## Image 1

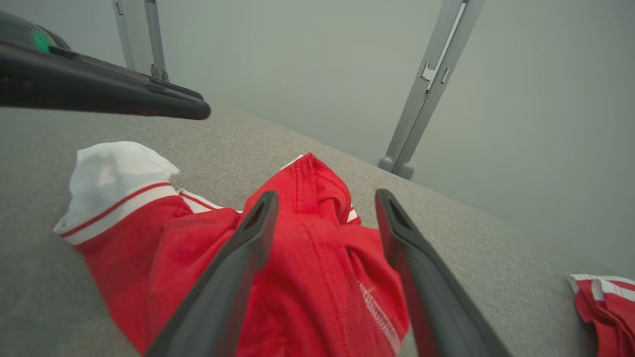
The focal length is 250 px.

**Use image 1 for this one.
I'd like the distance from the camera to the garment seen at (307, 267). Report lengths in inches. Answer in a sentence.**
I'd estimate 4.8 inches.

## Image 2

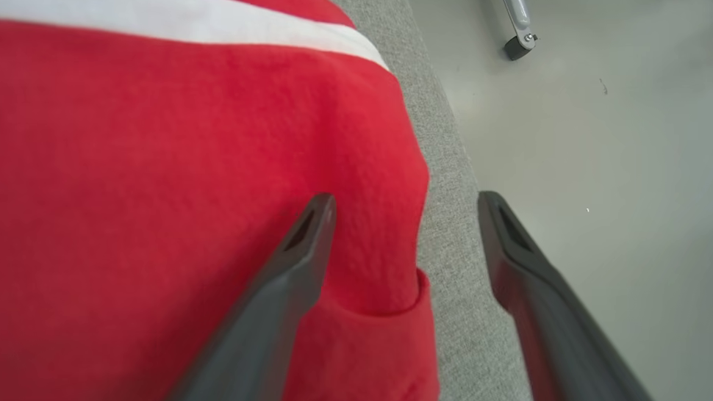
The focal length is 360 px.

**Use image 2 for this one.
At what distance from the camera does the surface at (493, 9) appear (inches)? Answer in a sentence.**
The camera is 29.1 inches from the surface at (493, 9).

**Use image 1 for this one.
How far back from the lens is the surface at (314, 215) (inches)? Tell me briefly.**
Maybe 7.0 inches.

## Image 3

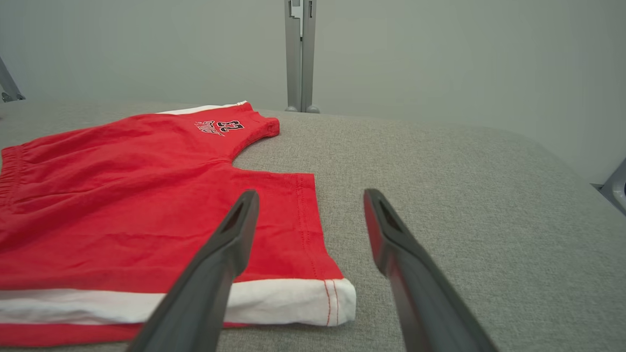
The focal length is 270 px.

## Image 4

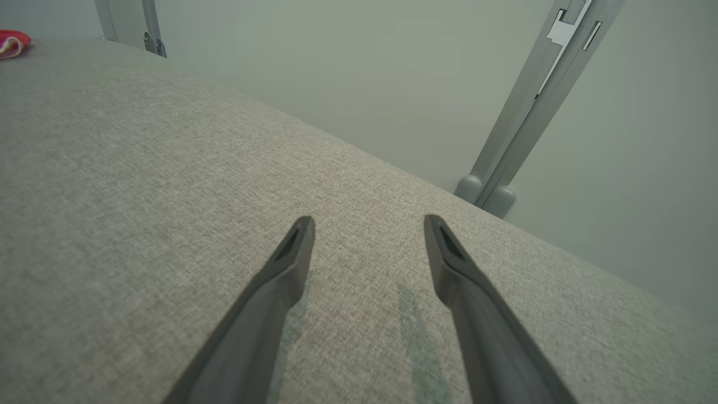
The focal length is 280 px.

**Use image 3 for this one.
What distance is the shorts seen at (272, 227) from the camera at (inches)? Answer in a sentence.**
Its depth is about 8.2 inches.

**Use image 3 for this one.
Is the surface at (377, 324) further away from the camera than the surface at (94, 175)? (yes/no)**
No.

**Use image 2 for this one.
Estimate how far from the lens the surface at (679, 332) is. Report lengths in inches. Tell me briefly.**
30.0 inches from the camera.

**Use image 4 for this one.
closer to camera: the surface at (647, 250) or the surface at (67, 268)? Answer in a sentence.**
The surface at (67, 268) is closer to the camera.

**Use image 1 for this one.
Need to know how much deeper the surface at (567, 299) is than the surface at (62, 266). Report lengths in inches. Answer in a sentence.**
Depth difference is 2.3 inches.

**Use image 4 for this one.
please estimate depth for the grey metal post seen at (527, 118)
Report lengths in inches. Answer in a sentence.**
Its depth is about 16.0 inches.

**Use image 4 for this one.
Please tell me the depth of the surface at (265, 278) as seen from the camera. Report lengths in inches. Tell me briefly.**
Somewhere near 3.0 inches.

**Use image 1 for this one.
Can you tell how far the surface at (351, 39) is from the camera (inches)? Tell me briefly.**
Somewhere near 23.6 inches.

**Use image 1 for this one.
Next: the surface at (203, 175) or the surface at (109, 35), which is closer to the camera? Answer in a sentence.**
The surface at (203, 175) is nearer.

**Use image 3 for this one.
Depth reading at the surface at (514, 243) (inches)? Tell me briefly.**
9.0 inches.

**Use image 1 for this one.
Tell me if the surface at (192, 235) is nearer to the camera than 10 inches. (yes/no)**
Yes.

